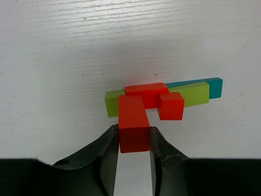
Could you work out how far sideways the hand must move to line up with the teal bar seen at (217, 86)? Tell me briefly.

10.4 cm right, more or less.

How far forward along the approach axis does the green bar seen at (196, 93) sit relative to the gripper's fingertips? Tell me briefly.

Something like 7.0 cm.

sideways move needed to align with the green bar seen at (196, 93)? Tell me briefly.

Estimate: 7.3 cm right.

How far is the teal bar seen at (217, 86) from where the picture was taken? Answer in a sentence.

I'd say 22.8 cm.

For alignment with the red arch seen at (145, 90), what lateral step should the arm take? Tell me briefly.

1.0 cm right, approximately.

